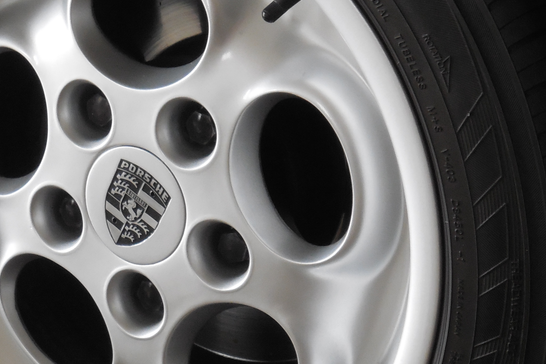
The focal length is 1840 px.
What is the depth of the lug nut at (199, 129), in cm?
113.8
